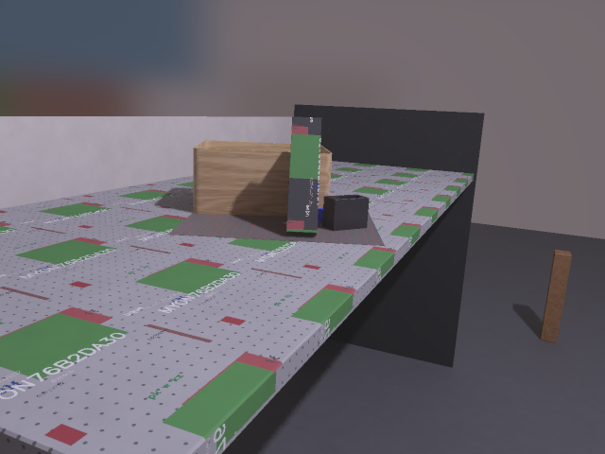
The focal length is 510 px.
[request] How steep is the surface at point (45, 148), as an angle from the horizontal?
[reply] Approx. 90 degrees
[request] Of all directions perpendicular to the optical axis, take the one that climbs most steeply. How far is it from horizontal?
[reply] Approx. 77 degrees
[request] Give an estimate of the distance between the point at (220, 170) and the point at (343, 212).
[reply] Approx. 280mm
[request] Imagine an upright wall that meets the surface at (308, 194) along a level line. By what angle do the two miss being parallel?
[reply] Approx. 25 degrees
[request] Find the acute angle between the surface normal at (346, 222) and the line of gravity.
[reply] Approx. 90 degrees
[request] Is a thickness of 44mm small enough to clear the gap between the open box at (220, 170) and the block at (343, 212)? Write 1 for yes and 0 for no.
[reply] 1
